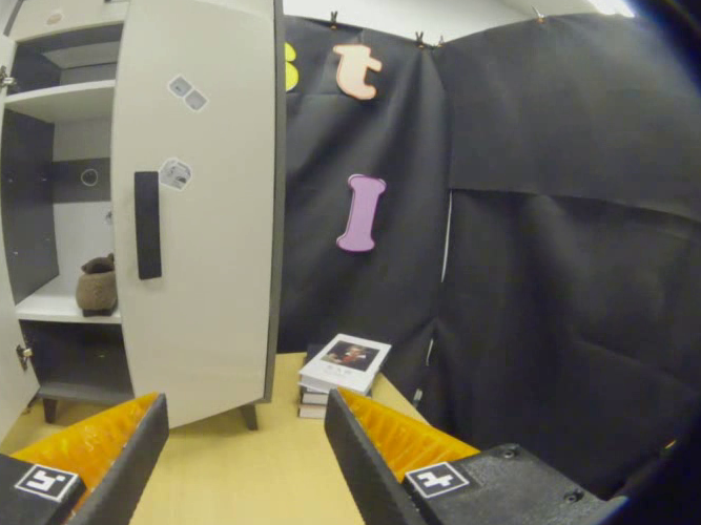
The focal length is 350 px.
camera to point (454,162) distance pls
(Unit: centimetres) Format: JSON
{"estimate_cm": 127.4}
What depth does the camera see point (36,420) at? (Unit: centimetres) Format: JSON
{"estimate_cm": 41.3}
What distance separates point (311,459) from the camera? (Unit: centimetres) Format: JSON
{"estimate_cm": 58.4}
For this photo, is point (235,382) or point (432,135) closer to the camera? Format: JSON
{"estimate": "point (235,382)"}
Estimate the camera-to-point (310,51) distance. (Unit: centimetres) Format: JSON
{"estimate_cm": 104.1}
